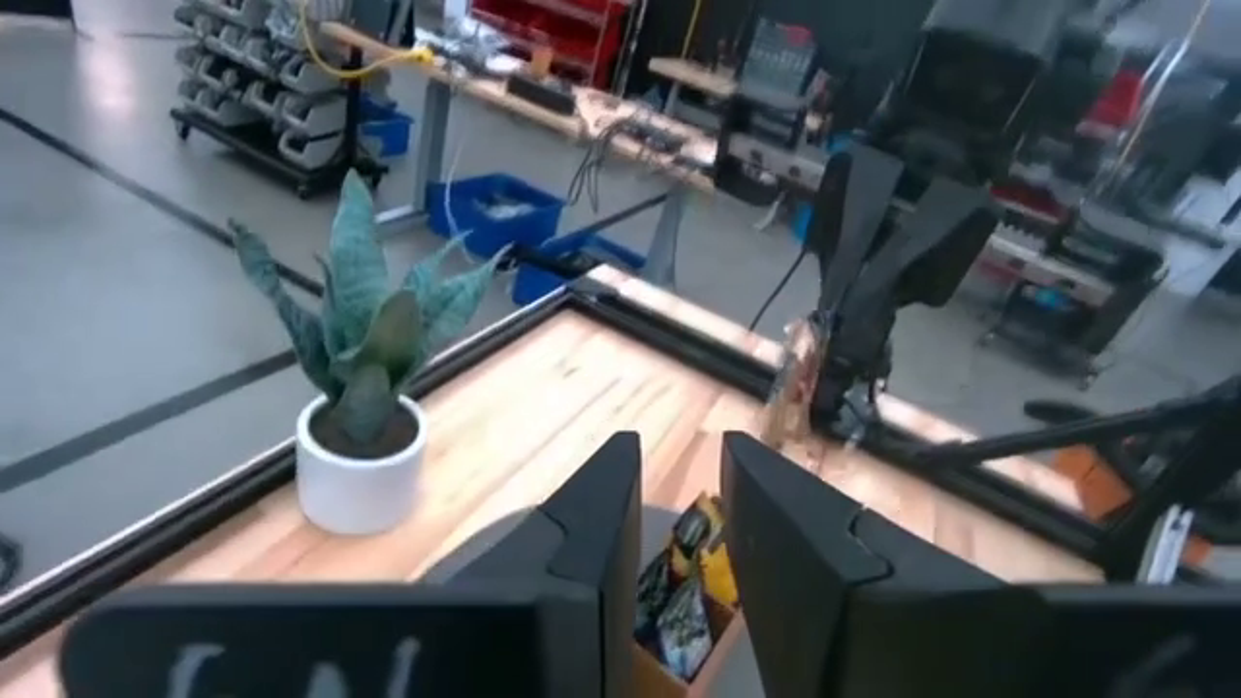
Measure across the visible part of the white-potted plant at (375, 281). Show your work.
Real span ≈ 22.4 cm
Opposite edges: (349, 175), (420, 463)
Span in the image = √((420 - 349)² + (463 - 175)²) = 297 px
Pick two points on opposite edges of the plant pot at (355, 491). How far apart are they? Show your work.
Real span ≈ 8.6 cm
Opposite edges: (297, 465), (419, 465)
Span in the image = 419 - 297 = 122 px
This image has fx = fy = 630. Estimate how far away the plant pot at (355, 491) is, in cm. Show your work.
Depth = focal length · real span / span in the image = 630 · 8.6 / 122 = 44.4 cm
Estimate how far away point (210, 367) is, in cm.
181.1
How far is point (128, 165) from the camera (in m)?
2.683
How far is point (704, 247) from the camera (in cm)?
380.0
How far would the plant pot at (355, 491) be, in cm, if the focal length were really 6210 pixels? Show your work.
Depth = focal length · real span / span in the image = 6210 · 8.6 / 122 = 437.8 cm
